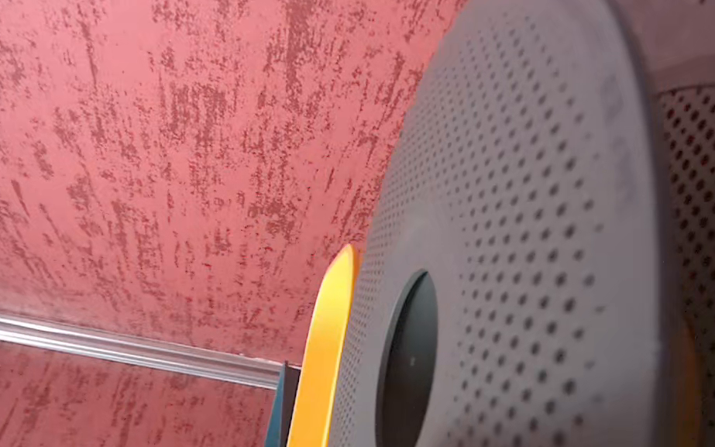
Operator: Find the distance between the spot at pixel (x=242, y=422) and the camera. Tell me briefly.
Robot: In this image, the depth of the spot at pixel (x=242, y=422) is roughly 89.9cm.
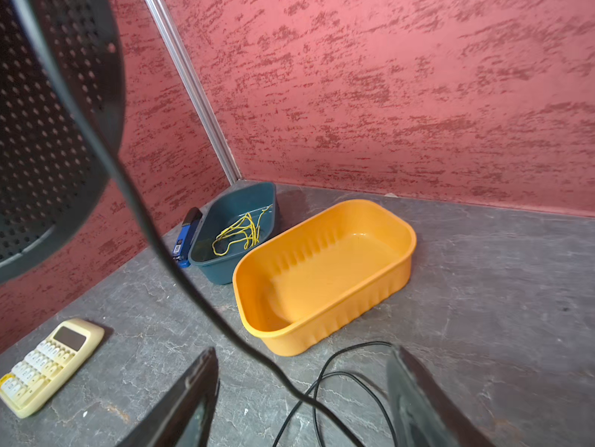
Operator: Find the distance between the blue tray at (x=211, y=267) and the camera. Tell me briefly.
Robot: In this image, the depth of the blue tray at (x=211, y=267) is roughly 42.8cm.
